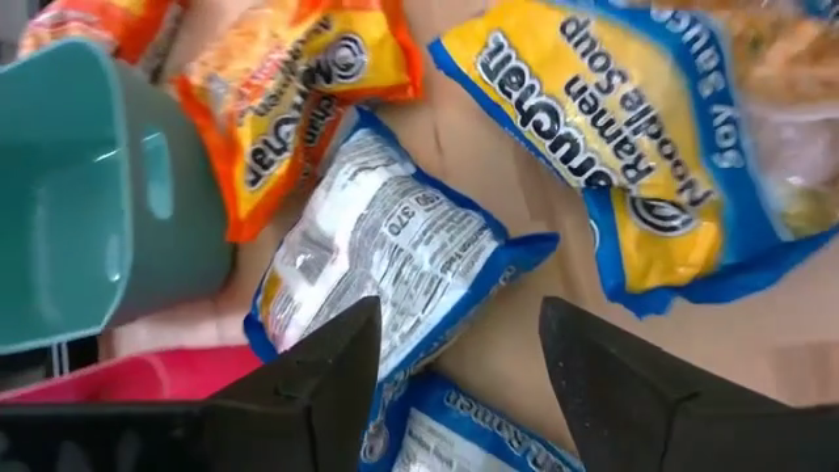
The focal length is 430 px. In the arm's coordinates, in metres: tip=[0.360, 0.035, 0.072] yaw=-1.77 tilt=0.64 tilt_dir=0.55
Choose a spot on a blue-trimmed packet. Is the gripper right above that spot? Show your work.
Blue-trimmed packet: at (462, 438)
Going straight down, the gripper lands at: (533, 301)
Error right in the picture ≈ -0.026 m
Error up in the picture ≈ -0.054 m
Picture right, in the arm's axes = (cos(yaw), sin(yaw)) = (cos(-1.77), sin(-1.77)) = (-0.198, -0.980)
Picture up, in the arm's axes = (-sin(yaw), cos(yaw)) = (0.980, -0.198)
Move = error right × picture right + error up × picture up = -0.026 × (-0.198, -0.980) + (-0.054) × (0.980, -0.198) = (-0.048, 0.036) m
New position = tip + move = (0.360, 0.035) + (-0.048, 0.036) = (0.312, 0.071) m
Distance to move = √((-0.048)² + 0.036²) = 0.060 m
Lined up (within 0.02 m)? 0.060 ≥ 0.02, so no
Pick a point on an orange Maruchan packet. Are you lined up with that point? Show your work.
Orange Maruchan packet: at (129, 25)
Going straight down, the gripper lands at: (533, 301)
Error right in the picture ≈ -0.241 m
Error up in the picture ≈ 0.174 m
Picture right, in the arm's axes = (cos(yaw), sin(yaw)) = (cos(-1.77), sin(-1.77)) = (-0.198, -0.980)
Picture up, in the arm's axes = (-sin(yaw), cos(yaw)) = (0.980, -0.198)
Move = error right × picture right + error up × picture up = -0.241 × (-0.198, -0.980) + 0.174 × (0.980, -0.198) = (0.218, 0.202) m
New position = tip + move = (0.360, 0.035) + (0.218, 0.202) = (0.578, 0.237) m
Distance to move = √(0.218² + 0.202²) = 0.297 m
Lined up (within 0.02 m)? 0.297 ≥ 0.02, so no
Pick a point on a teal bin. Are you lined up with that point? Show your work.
Teal bin: at (97, 241)
Going straight down, the gripper lands at: (533, 301)
Error right in the picture ≈ -0.307 m
Error up in the picture ≈ 0.039 m
Picture right, in the arm's axes = (cos(yaw), sin(yaw)) = (cos(-1.77), sin(-1.77)) = (-0.198, -0.980)
Picture up, in the arm's axes = (-sin(yaw), cos(yaw)) = (0.980, -0.198)
Move = error right × picture right + error up × picture up = -0.307 × (-0.198, -0.980) + 0.039 × (0.980, -0.198) = (0.099, 0.293) m
New position = tip + move = (0.360, 0.035) + (0.099, 0.293) = (0.459, 0.328) m
Distance to move = √(0.099² + 0.293²) = 0.309 m
Lined up (within 0.02 m)? 0.309 ≥ 0.02, so no
